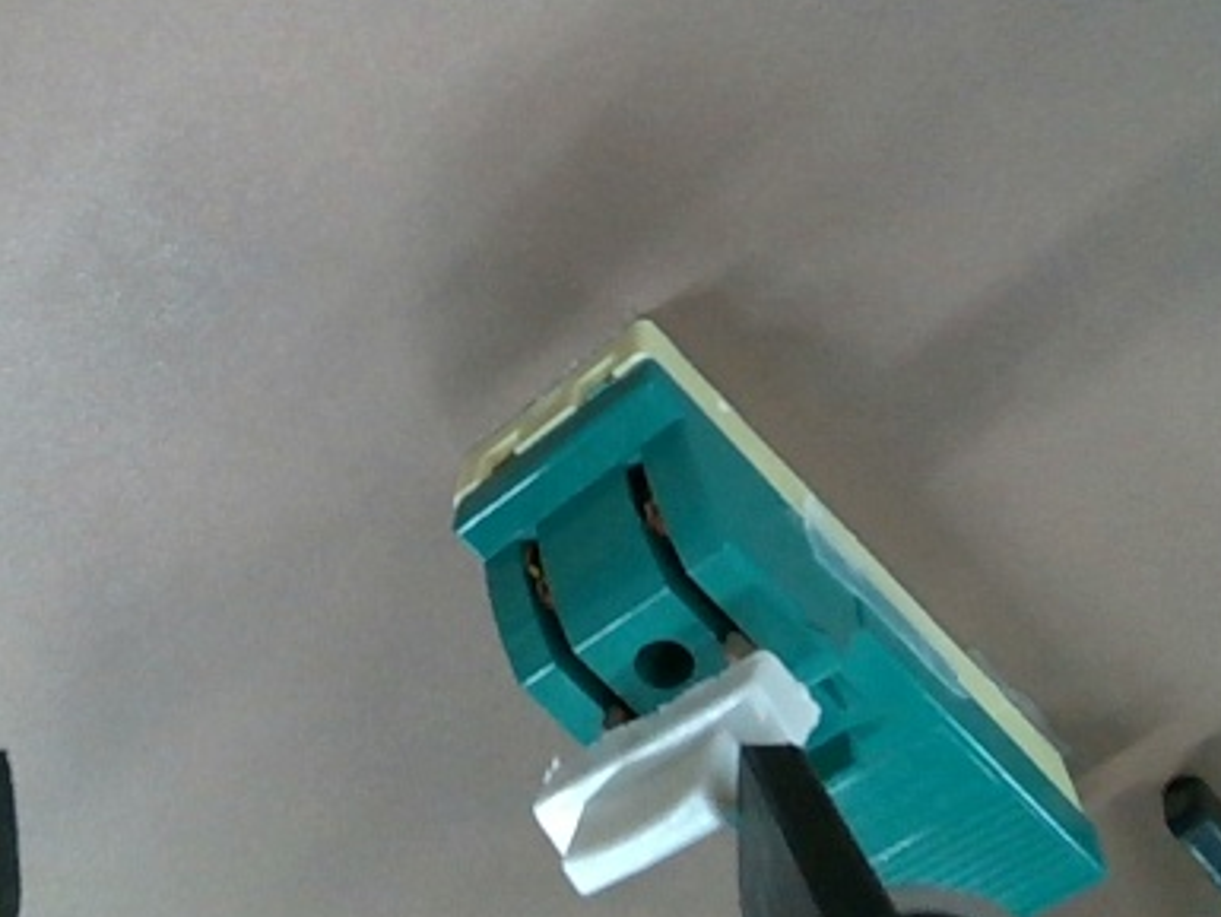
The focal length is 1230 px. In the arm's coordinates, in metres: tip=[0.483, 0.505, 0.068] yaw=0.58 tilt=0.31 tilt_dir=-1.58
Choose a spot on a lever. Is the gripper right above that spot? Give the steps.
Lever: at (658, 794)
Going straight down, the gripper lands at: (460, 508)
Gap right in the picture ≈ 0.038 m
Gap up in the picture ≈ -0.001 m
Picture right, in the arm's axes = (cos(yaw), sin(yaw)) = (cos(0.58), sin(0.58)) = (0.836, 0.548)
Picture up, in the arm's axes = (-sin(yaw), cos(yaw)) = (-0.548, 0.836)
Move = gap right × picture right + gap up × picture up = 0.038 × (0.836, 0.548) + (-0.001) × (-0.548, 0.836) = (0.032, 0.020) m
Target = tip + move = (0.483, 0.505) + (0.032, 0.020) = (0.515, 0.525) m
Distance to move = √(0.032² + 0.020²) = 0.038 m
Lined up (within 0.02 m)? 0.038 ≥ 0.02, so no
